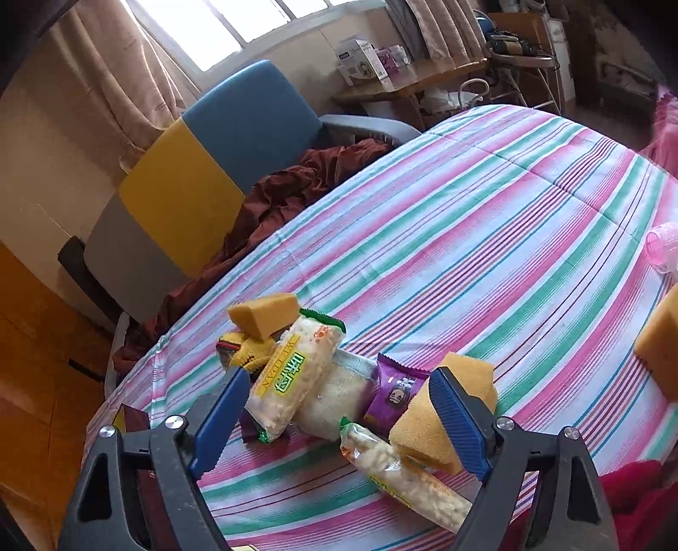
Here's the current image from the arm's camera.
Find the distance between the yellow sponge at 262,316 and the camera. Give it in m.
0.246 meters
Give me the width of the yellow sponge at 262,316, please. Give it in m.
0.038 meters
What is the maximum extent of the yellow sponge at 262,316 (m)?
0.070 meters
